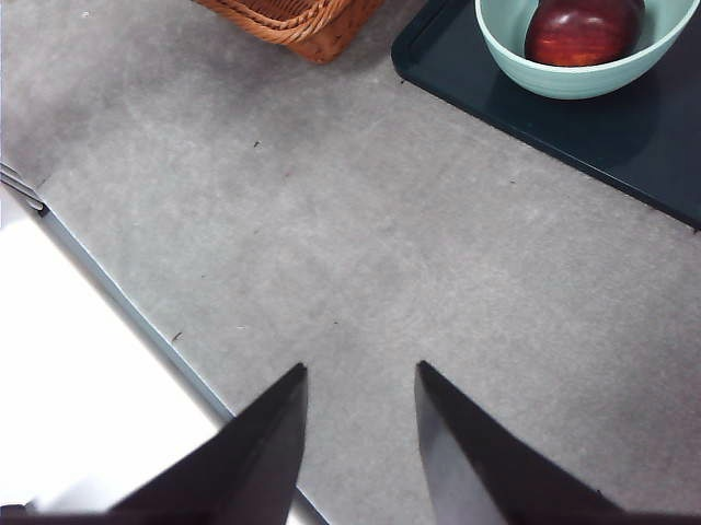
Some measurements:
the plum at <584, 31> lateral offset from jaws (cm; use signs: + is right)	+12.6
the plum at <584, 31> forward separation from the jaw tips along the gripper's pointing direction (cm)	20.2
